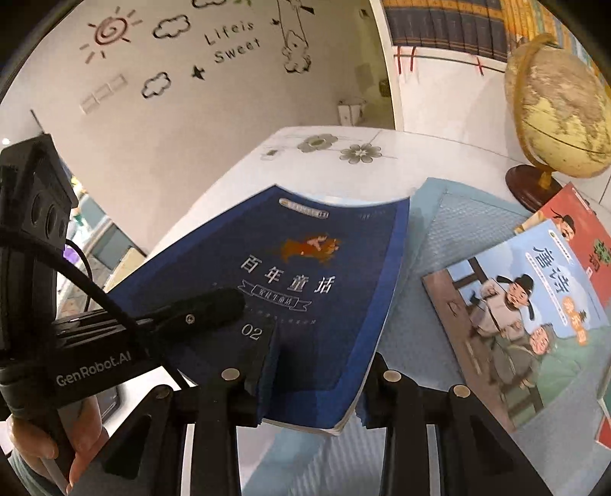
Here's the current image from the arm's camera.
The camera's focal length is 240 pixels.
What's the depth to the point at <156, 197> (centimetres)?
That's 102.6 cm.
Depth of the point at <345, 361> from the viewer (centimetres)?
Close to 10.4 cm.
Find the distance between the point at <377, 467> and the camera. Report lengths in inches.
It's roughly 4.9 in from the lens.
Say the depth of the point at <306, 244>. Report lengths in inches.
Roughly 7.6 in from the viewpoint.
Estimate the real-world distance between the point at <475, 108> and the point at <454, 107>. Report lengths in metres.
Approximately 0.041 m.
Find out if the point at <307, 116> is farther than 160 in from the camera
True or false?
False
